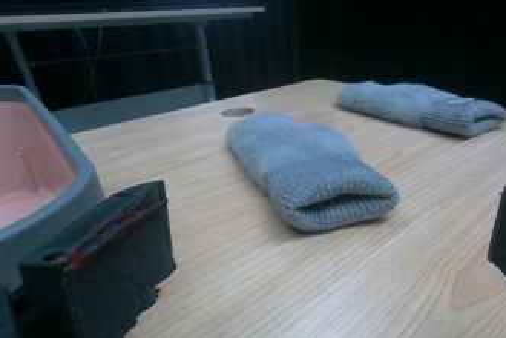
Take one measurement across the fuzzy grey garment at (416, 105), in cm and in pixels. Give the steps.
Physical span: about 20.5 cm
Edges: (341, 92), (503, 121)
Span in the image = sqrt((503 - 341)^2 + (121 - 92)^2) = 165 px
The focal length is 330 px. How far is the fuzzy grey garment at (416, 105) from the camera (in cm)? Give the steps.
Distance from the camera = focal length * physical span / span in the image = 330 * 20.5 / 165 = 41.0 cm
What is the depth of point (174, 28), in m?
1.45
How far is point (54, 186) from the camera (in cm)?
27.5
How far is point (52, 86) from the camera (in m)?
1.20
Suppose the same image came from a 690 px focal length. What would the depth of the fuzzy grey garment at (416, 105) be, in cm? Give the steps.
Distance from the camera = focal length * physical span / span in the image = 690 * 20.5 / 165 = 85.7 cm
